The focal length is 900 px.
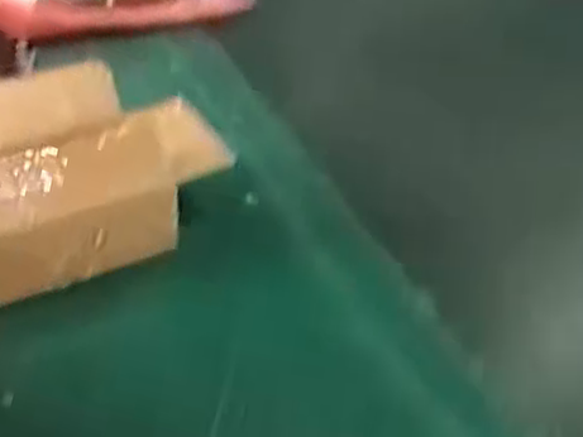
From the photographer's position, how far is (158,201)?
53.4 cm

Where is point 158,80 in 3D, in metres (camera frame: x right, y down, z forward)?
(-0.113, -0.118, 0.767)

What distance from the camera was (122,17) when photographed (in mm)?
796

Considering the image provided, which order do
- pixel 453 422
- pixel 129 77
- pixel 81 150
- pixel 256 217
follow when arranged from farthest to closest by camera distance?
pixel 129 77, pixel 256 217, pixel 81 150, pixel 453 422

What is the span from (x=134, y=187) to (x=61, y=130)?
0.175 feet

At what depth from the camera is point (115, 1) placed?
2.696 ft

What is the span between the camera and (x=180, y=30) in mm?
801

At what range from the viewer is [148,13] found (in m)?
0.802

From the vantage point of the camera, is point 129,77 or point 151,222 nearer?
point 151,222

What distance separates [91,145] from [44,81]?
6.5cm

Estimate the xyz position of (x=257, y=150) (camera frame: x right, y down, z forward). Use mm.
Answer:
(-28, -56, 751)

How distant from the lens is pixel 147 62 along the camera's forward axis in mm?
777

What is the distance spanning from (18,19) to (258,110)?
0.203 meters

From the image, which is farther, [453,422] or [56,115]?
[56,115]

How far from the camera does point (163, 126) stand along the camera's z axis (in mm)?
545

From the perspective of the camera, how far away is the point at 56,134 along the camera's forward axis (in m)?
0.519

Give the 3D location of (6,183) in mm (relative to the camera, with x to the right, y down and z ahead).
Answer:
(-154, -19, 493)

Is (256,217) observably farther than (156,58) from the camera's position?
No

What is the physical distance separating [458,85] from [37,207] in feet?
2.706

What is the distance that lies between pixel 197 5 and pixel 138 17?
0.066 meters

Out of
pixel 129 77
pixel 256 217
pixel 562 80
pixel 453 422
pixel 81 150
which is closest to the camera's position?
pixel 453 422

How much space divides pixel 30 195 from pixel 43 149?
0.028 metres

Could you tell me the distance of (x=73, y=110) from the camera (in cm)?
53.3
